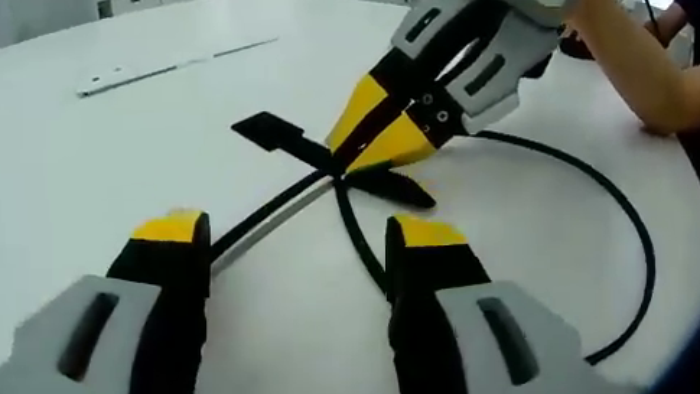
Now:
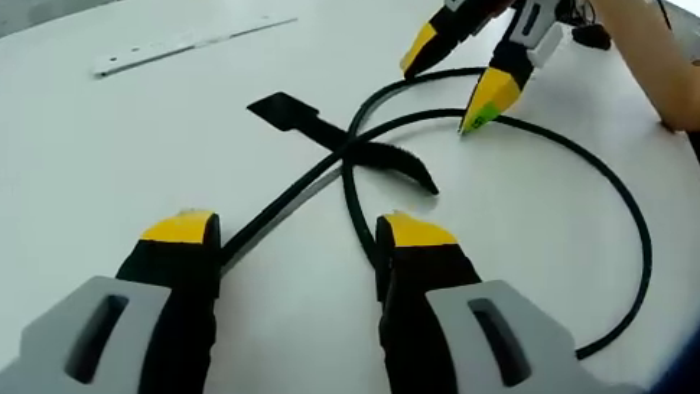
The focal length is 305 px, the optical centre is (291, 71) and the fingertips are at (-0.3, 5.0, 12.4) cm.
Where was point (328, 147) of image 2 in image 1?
[313, 165]
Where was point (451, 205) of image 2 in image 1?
[449, 214]
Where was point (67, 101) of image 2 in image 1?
[49, 120]
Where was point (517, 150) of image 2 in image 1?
[509, 162]
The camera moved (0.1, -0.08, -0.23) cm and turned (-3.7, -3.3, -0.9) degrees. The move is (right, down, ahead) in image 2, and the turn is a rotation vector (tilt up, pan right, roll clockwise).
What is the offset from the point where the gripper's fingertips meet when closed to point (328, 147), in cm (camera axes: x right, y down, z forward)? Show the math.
Match in image 1: (313, 165)
Lens distortion: small
Corrected for the turn = (313, 165) rotated by (3.7, 3.3, 0.9) degrees = (329, 145)
Parallax in y = 145 - 147 = -2 px, too small to triangulate
Estimated depth ≈ 18.1 cm
Right of the camera ≈ 2.2 cm
Down from the camera ≈ 4.7 cm
Offset = (right, down, depth) - fingertips = (2.2, 4.7, 18.1) - (-0.3, 5.0, 12.4) = (2.5, -0.3, 5.7) cm
Between the fingers? no
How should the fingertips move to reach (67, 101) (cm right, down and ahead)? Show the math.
Match in image 1: (49, 120)
Lens distortion: too large to triangulate
Estimated depth ≈ 24.0 cm
Right of the camera ≈ -22.2 cm
Down from the camera ≈ 3.0 cm
Offset = (right, down, depth) - fingertips = (-22.2, 3.0, 24.0) - (-0.3, 5.0, 12.4) = (-21.9, -2.0, 11.6) cm
Between the fingers? no
